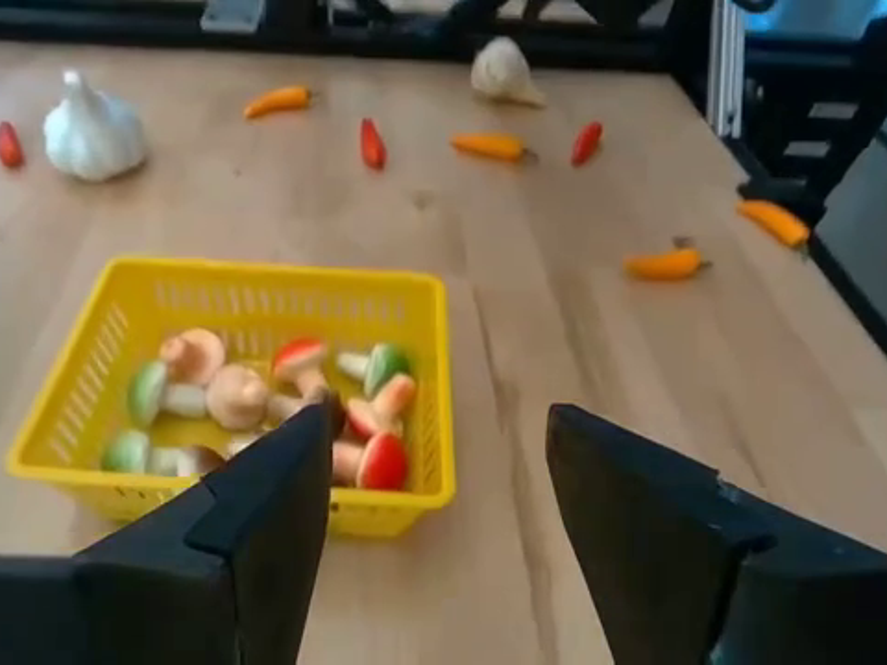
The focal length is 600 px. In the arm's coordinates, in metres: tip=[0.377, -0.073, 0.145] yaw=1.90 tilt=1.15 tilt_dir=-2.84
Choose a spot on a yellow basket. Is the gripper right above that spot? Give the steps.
Yellow basket: pixel (254, 399)
Spot straight below the gripper: below the picture
Gap right in the picture ≈ -0.060 m
Gap up in the picture ≈ 0.102 m
Picture right, in the arm's axes = (cos(yaw), sin(yaw)) = (cos(1.90), sin(1.90)) = (-0.323, 0.946)
Picture up, in the arm's axes = (-sin(yaw), cos(yaw)) = (-0.946, -0.323)
Move = gap right · picture right + gap up · picture up = -0.060 · (-0.323, 0.946) + 0.102 · (-0.946, -0.323) = (-0.077, -0.090) m
New position = tip + move = (0.377, -0.073) + (-0.077, -0.090) = (0.300, -0.163) m
Length of the move = √((-0.077)² + (-0.090)²) = 0.118 m
Lined up (within 0.02 m)? 0.118 ≥ 0.02, so no
